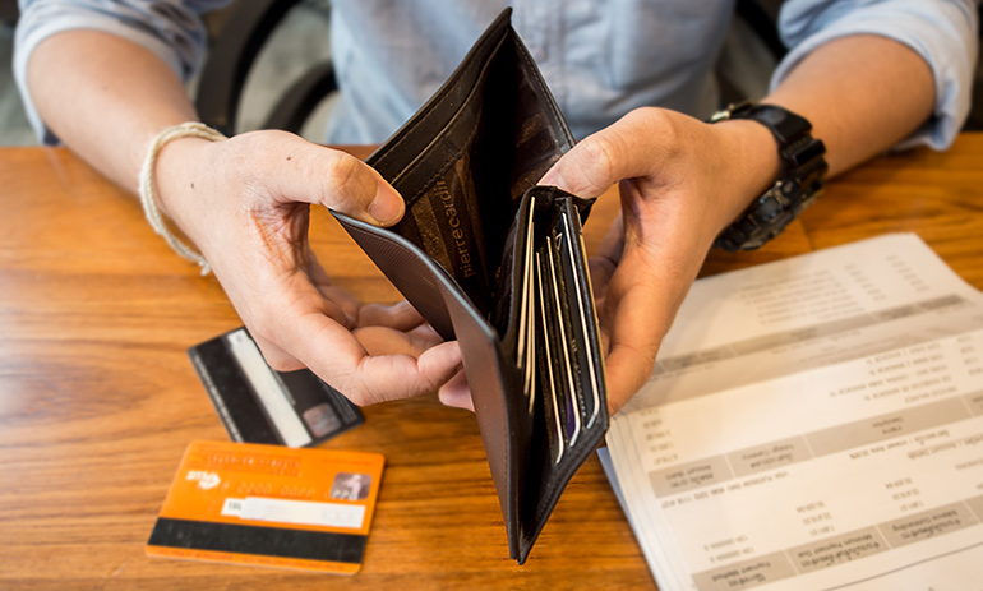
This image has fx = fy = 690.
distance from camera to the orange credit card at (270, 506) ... 10.4 inches
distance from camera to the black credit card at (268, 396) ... 11.5 inches
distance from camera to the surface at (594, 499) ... 10.3 inches
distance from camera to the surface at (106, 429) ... 11.1 inches
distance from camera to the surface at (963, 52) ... 14.6 inches
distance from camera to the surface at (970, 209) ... 14.2 inches
